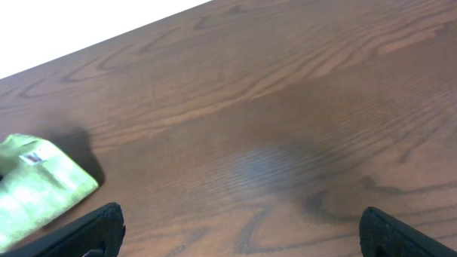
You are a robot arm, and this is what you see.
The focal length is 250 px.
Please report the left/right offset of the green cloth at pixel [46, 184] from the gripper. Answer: left by 27.5 centimeters
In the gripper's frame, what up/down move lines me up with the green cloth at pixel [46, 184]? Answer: down by 13.5 centimeters
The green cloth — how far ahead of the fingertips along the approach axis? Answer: 20.9 centimeters
